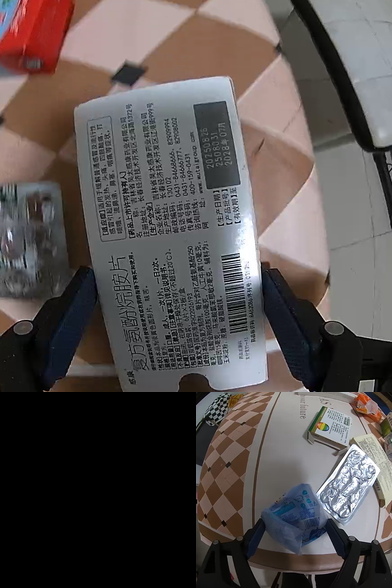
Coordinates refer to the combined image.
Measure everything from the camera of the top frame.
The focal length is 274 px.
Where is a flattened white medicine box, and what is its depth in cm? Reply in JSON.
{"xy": [171, 228], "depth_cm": 10.6}
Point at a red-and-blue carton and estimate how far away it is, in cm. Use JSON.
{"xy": [1, 30], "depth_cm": 9.0}
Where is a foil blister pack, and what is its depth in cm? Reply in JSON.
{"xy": [17, 239], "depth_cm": 11.3}
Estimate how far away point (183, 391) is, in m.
0.12
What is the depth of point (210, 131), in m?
0.10
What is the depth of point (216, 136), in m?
0.11
